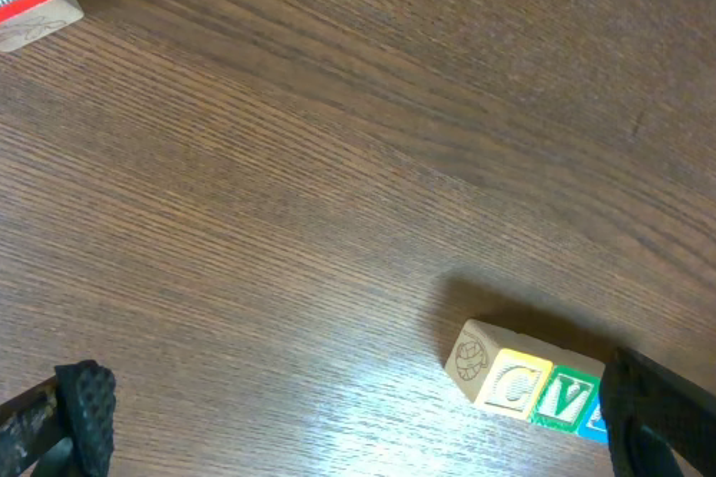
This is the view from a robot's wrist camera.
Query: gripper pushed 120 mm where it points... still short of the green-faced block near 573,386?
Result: no
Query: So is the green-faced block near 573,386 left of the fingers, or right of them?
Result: Right, no doubt.
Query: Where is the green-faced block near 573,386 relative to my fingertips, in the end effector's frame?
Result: Shift 105 mm right, 88 mm down and 85 mm forward.
